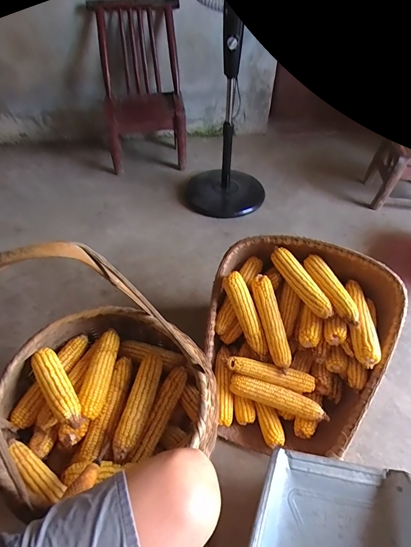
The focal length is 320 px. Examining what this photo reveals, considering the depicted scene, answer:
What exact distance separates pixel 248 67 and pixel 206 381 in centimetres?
153.4

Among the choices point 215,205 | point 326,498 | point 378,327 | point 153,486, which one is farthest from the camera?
point 215,205

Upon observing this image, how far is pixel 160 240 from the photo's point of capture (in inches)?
50.26

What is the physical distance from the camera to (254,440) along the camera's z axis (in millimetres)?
781

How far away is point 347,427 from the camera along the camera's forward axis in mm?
691

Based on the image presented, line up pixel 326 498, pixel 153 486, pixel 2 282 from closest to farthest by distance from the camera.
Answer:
pixel 153 486, pixel 326 498, pixel 2 282

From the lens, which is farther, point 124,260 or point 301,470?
point 124,260

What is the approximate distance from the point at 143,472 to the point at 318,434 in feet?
1.762

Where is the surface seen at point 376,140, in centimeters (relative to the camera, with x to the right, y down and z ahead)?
(85.7, -66.5, 161.4)

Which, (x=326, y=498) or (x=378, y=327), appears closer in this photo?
(x=326, y=498)

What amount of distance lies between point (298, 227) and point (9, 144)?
4.323 feet

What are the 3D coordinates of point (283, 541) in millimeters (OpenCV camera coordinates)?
(154, 527, 611)

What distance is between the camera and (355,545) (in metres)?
0.602

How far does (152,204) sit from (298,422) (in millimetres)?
991

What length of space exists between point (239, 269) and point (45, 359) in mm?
511

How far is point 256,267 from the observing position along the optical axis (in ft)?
2.831

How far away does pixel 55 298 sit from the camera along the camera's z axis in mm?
1020

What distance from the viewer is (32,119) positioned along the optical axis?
134.7 centimetres

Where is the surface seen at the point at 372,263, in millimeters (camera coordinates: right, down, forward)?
(401, -24, 765)

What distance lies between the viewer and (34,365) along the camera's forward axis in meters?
0.638

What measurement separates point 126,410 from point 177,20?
1.464 metres

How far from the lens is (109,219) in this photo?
1271 millimetres

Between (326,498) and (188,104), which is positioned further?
(188,104)
